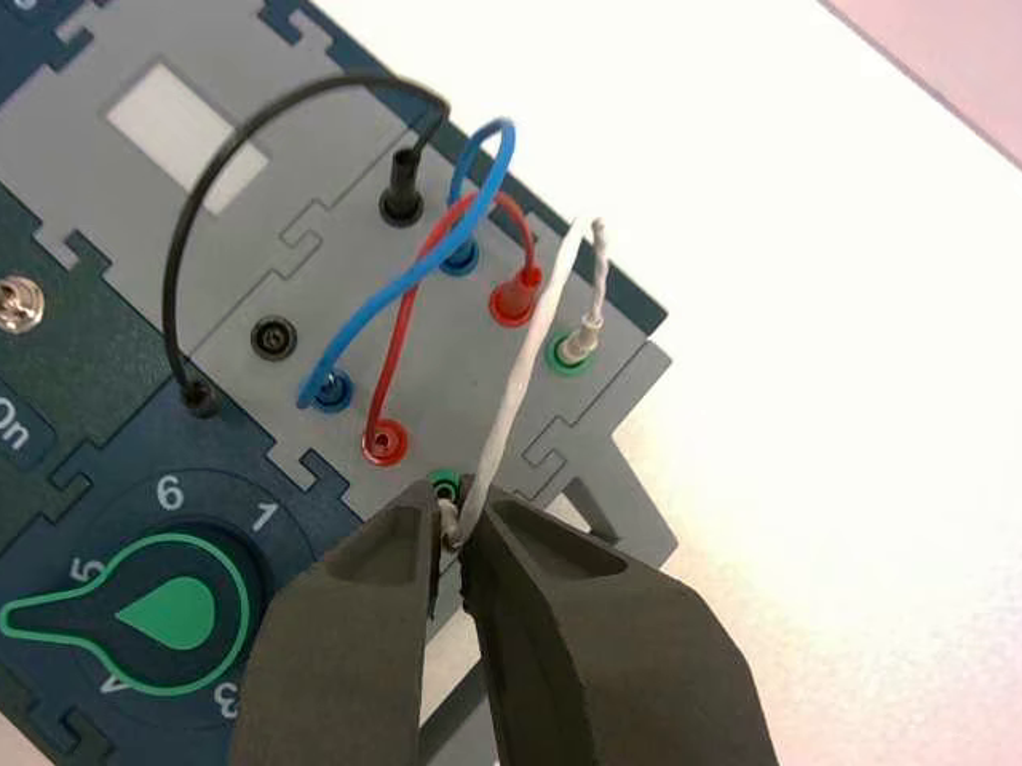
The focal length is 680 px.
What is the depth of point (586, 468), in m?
0.20
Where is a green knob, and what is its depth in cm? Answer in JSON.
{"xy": [155, 615], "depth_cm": 17.5}
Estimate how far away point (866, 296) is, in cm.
30.3
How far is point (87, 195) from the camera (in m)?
0.21
